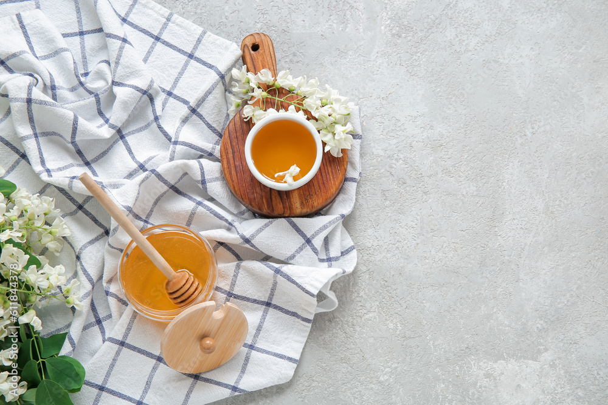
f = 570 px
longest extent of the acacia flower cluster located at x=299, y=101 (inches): 5.1
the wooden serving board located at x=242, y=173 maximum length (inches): 7.2
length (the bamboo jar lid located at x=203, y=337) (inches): 3.4
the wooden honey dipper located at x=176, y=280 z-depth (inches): 21.2
